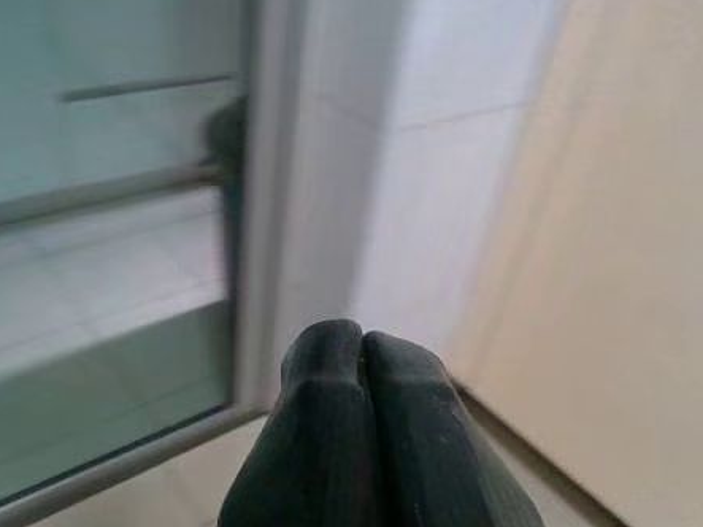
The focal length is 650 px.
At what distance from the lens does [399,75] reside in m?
0.69

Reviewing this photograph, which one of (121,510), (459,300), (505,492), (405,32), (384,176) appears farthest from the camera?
(459,300)

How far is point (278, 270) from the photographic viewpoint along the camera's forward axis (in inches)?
36.87

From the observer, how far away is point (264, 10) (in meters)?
0.72

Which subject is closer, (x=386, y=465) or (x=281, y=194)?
(x=386, y=465)

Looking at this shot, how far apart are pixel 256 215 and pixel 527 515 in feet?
2.75

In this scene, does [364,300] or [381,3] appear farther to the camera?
[364,300]

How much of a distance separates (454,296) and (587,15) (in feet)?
1.41

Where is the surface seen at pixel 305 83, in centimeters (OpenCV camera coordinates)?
(-5.6, -21.4, 77.9)

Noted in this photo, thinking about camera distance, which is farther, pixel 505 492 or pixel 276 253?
pixel 276 253

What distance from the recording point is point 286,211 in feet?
2.89

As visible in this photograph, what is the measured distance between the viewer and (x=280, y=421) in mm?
72

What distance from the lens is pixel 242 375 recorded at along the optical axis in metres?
1.07

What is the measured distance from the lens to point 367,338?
9.6 cm

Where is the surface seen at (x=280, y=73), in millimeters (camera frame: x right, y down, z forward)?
(-86, -225, 774)

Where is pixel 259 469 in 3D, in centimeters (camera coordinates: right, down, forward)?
(-1.0, 2.2, 6.8)

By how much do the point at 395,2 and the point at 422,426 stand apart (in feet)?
2.15

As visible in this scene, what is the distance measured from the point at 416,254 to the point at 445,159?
0.454 feet

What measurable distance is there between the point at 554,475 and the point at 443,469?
1080mm

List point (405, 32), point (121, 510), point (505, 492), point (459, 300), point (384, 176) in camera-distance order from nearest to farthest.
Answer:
point (505, 492), point (405, 32), point (384, 176), point (121, 510), point (459, 300)

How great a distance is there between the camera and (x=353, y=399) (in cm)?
7.2

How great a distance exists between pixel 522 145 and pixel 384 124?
0.26 metres

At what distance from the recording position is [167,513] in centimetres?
90.7
